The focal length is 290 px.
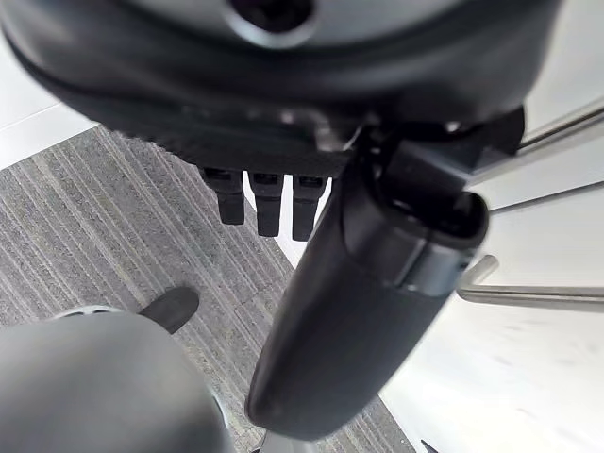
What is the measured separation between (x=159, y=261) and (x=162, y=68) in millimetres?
608

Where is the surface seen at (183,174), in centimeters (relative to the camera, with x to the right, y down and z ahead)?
(-27.4, -13.0, 59.4)

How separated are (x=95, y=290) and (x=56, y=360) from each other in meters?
0.580

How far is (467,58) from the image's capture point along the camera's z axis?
4.2 cm

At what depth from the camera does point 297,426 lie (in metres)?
0.076

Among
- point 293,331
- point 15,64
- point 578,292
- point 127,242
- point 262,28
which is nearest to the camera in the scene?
point 262,28

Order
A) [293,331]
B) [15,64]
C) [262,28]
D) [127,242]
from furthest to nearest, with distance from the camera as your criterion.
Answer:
[127,242]
[15,64]
[293,331]
[262,28]

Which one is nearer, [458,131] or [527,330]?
[458,131]

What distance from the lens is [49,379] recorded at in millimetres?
74

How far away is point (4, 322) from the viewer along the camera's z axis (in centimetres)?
50.6

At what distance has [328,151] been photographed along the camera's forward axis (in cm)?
5.8

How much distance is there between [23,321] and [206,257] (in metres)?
0.335

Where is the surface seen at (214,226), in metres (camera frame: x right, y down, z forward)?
(-0.212, -0.022, 0.600)

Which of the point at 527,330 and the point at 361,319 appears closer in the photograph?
the point at 361,319

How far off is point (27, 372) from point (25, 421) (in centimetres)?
1.5

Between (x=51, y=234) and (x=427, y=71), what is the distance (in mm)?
709

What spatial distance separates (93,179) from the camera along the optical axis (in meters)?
0.556

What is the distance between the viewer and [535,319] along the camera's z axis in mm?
148

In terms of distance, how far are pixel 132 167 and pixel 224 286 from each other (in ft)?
0.984

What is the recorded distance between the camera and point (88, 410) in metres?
0.073

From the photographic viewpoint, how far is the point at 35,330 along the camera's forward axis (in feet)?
0.297

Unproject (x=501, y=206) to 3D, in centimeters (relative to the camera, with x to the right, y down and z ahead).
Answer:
(9.5, -1.5, 14.6)
